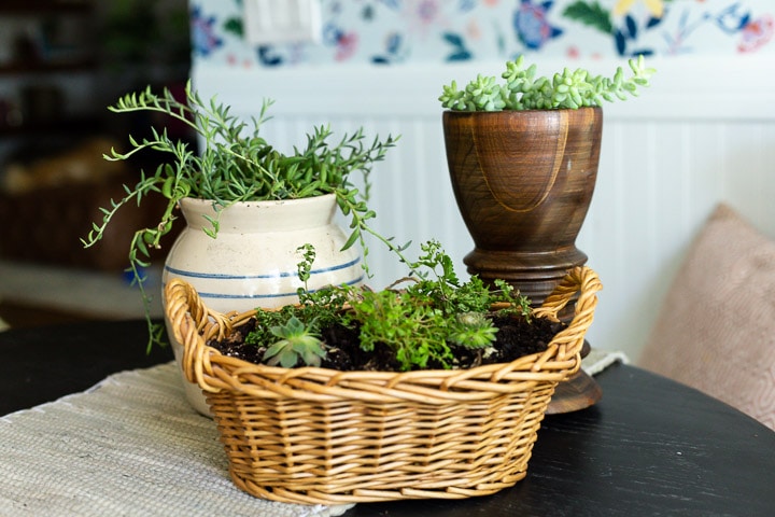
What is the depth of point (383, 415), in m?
0.689
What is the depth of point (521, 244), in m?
0.879
